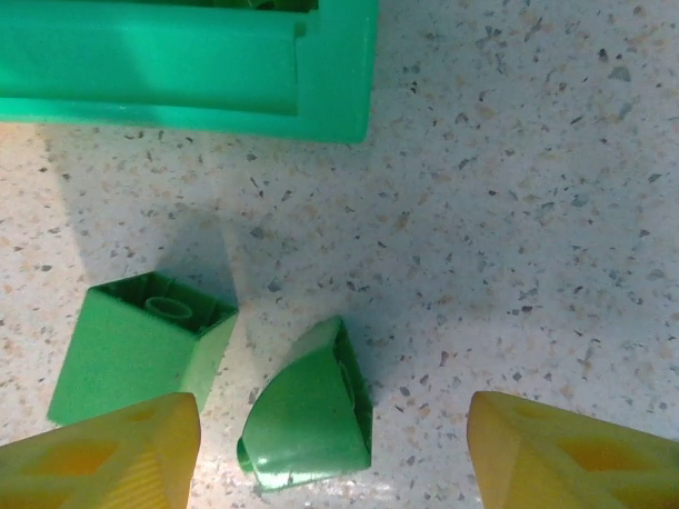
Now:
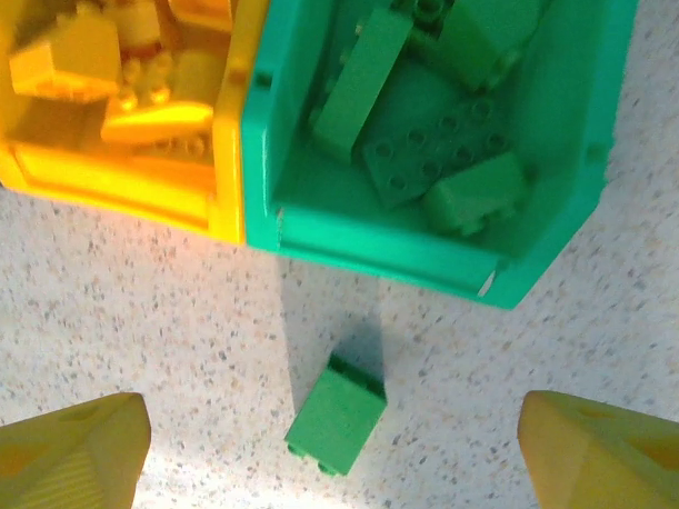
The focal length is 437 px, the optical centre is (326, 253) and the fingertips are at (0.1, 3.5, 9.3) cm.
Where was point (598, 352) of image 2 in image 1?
[558, 209]
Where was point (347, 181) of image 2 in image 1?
out of view
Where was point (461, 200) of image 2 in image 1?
out of view
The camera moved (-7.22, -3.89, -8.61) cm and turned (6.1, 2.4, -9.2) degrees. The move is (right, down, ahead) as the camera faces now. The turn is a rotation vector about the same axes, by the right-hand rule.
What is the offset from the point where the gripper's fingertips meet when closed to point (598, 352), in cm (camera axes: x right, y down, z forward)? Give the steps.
Match in image 1: (558, 209)
Lens distortion: small
Without the rotation = (558, 209) rotated by (-6.1, -2.4, 9.2) degrees = (535, 291)
Parallax in x = 535 - 598 = -63 px
Pixels from centre = 535 - 326 = 209 px
Depth = (focal length * move right - pixels from centre * move ahead) / parallax = (437 * (-7.22) - 209 * (-8.61)) / (-63) = (-3155.14 - (-1799.49)) / (-63) = -1355.65 / (-63) = 21.5 cm
Right of the camera ~ 13.5 cm
Down from the camera ~ 5.0 cm
From the fingertips = (right, down, depth) - fingertips = (13.5, 5.0, 21.5) - (0.1, 3.5, 9.3) = (13.4, 1.5, 12.2) cm
Would the fingertips close on that exact spot? no
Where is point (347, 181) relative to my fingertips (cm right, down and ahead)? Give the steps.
Match in image 1: out of view, so can't triangulate
Estimated depth ~ 21.4 cm
Right of the camera = (x - centre x) * depth / focal length = (347 - 326) * 21.4 / 437 = 1.0 cm
Down from the camera = (y - centre y) * depth / focal length = (181 - 253) * 21.4 / 437 = -3.5 cm
From the fingertips = (right, down, depth) - fingertips = (1.0, -3.5, 21.4) - (0.1, 3.5, 9.3) = (0.9, -7.0, 12.1) cm
Would the fingertips close on that exact spot? no
